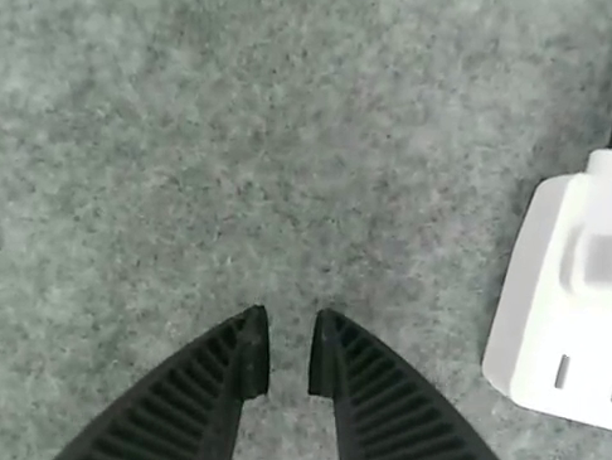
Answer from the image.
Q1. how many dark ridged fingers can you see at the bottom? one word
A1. two

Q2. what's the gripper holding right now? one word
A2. nothing

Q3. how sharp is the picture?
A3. it's a bit soft and grainy, without much fine detail.

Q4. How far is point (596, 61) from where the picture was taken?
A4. 13.4 cm

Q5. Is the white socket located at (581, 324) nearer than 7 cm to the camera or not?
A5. nope

